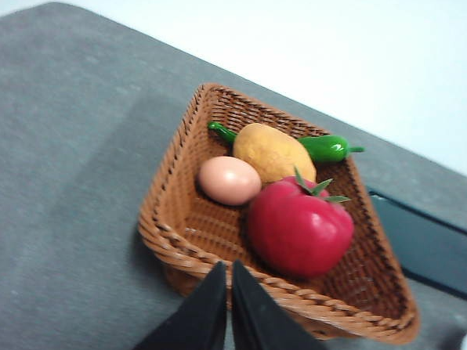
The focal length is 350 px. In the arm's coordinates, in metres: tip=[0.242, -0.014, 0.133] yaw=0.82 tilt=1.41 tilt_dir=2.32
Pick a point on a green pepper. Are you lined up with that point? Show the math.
Green pepper: at (330, 147)
Spot straight below the gripper: below the picture
Error right in the picture ≈ 0.136 m
Error up in the picture ≈ 0.276 m
Picture right, in the arm's axes = (cos(yaw), sin(yaw)) = (cos(0.82), sin(0.82)) = (0.682, 0.731)
Picture up, in the arm's axes = (-sin(yaw), cos(yaw)) = (-0.731, 0.682)
Move = error right · picture right + error up · picture up = 0.136 · (0.682, 0.731) + 0.276 · (-0.731, 0.682) = (-0.109, 0.288) m
Target = tip + move = (0.242, -0.014) + (-0.109, 0.288) = (0.133, 0.274) m
Distance to move = √((-0.109)² + 0.288²) = 0.308 m
Lined up (within 0.02 m)? 0.308 ≥ 0.02, so no
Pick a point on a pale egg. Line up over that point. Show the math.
Pale egg: at (229, 179)
Spot straight below the gripper: below the picture
Error right in the picture ≈ 0.026 m
Error up in the picture ≈ 0.179 m
Picture right, in the arm's axes = (cos(yaw), sin(yaw)) = (cos(0.82), sin(0.82)) = (0.682, 0.731)
Picture up, in the arm's axes = (-sin(yaw), cos(yaw)) = (-0.731, 0.682)
Move = error right · picture right + error up · picture up = 0.026 · (0.682, 0.731) + 0.179 · (-0.731, 0.682) = (-0.113, 0.141) m
Target = tip + move = (0.242, -0.014) + (-0.113, 0.141) = (0.129, 0.127) m
Distance to move = √((-0.113)² + 0.141²) = 0.181 m
Lined up before moving (within 0.02 m)? 0.181 ≥ 0.02, so no
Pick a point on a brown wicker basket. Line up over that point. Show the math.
Brown wicker basket: at (207, 233)
Spot straight below the gripper: below the picture
Error right in the picture ≈ 0.021 m
Error up in the picture ≈ 0.144 m
Picture right, in the arm's axes = (cos(yaw), sin(yaw)) = (cos(0.82), sin(0.82)) = (0.682, 0.731)
Picture up, in the arm's axes = (-sin(yaw), cos(yaw)) = (-0.731, 0.682)
Move = error right · picture right + error up · picture up = 0.021 · (0.682, 0.731) + 0.144 · (-0.731, 0.682) = (-0.091, 0.114) m
Target = tip + move = (0.242, -0.014) + (-0.091, 0.114) = (0.151, 0.100) m
Distance to move = √((-0.091)² + 0.114²) = 0.146 m
Lined up before moving (within 0.02 m)? 0.146 ≥ 0.02, so no
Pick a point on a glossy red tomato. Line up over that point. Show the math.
Glossy red tomato: at (299, 228)
Spot straight below the gripper: below the picture
Error right in the picture ≈ 0.071 m
Error up in the picture ≈ 0.110 m
Picture right, in the arm's axes = (cos(yaw), sin(yaw)) = (cos(0.82), sin(0.82)) = (0.682, 0.731)
Picture up, in the arm's axes = (-sin(yaw), cos(yaw)) = (-0.731, 0.682)
Move = error right · picture right + error up · picture up = 0.071 · (0.682, 0.731) + 0.110 · (-0.731, 0.682) = (-0.032, 0.127) m
Target = tip + move = (0.242, -0.014) + (-0.032, 0.127) = (0.210, 0.113) m
Distance to move = √((-0.032)² + 0.127²) = 0.131 m
Lined up before moving (within 0.02 m)? 0.131 ≥ 0.02, so no
